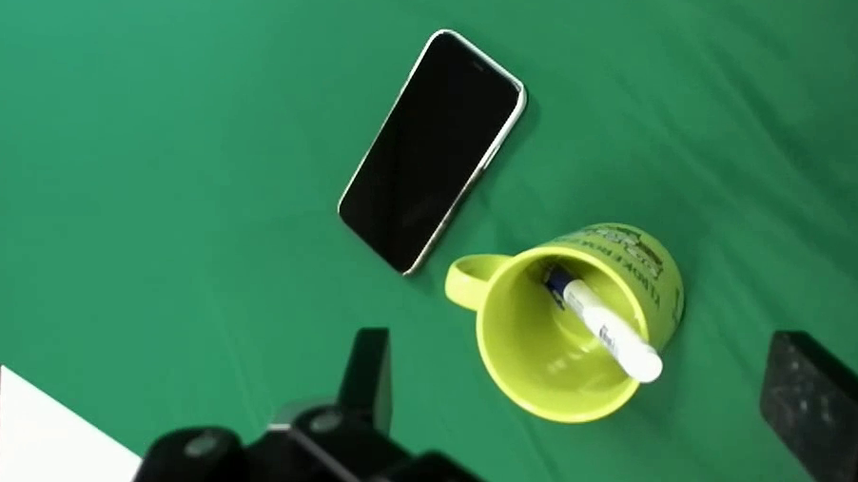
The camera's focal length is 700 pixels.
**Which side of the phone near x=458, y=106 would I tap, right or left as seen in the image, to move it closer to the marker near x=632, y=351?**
left

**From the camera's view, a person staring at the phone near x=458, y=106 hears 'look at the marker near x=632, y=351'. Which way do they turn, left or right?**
right

